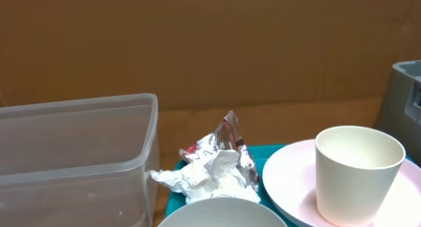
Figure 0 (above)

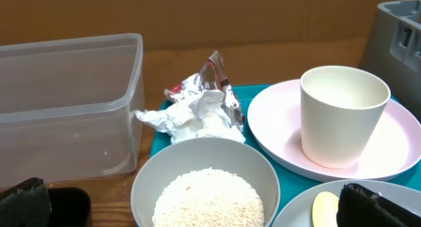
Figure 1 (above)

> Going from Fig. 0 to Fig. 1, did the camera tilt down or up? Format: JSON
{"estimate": "down"}
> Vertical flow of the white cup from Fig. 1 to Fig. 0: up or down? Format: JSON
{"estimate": "down"}
